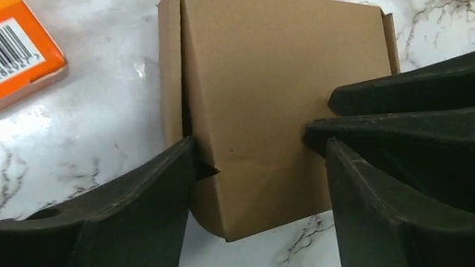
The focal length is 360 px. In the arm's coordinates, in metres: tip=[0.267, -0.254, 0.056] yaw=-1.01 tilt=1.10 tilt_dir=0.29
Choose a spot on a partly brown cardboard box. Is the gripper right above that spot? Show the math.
Partly brown cardboard box: at (261, 58)
Where the gripper would land: (255, 147)
Gap right in the image ≈ 0.004 m
Gap up in the image ≈ 0.041 m
Image right, in the arm's axes = (cos(yaw), sin(yaw)) = (cos(-1.01), sin(-1.01)) = (0.532, -0.847)
Image up, in the arm's axes = (-sin(yaw), cos(yaw)) = (0.847, 0.532)
Move = gap right · image right + gap up · image up = 0.004 · (0.532, -0.847) + 0.041 · (0.847, 0.532) = (0.037, 0.018) m
Target = tip + move = (0.267, -0.254) + (0.037, 0.018) = (0.304, -0.236) m
Distance to move = √(0.037² + 0.018²) = 0.041 m
Lined up (within 0.02 m)? 0.041 ≥ 0.02, so no
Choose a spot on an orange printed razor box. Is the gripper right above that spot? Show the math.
Orange printed razor box: at (21, 60)
Where the gripper would land: (255, 147)
Gap right in the image ≈ -0.087 m
Gap up in the image ≈ 0.030 m
Image right, in the arm's axes = (cos(yaw), sin(yaw)) = (cos(-1.01), sin(-1.01)) = (0.532, -0.847)
Image up, in the arm's axes = (-sin(yaw), cos(yaw)) = (0.847, 0.532)
Move = gap right · image right + gap up · image up = -0.087 · (0.532, -0.847) + 0.030 · (0.847, 0.532) = (-0.021, 0.090) m
Target = tip + move = (0.267, -0.254) + (-0.021, 0.090) = (0.246, -0.164) m
Distance to move = √((-0.021)² + 0.090²) = 0.092 m
Lined up (within 0.02 m)? 0.092 ≥ 0.02, so no
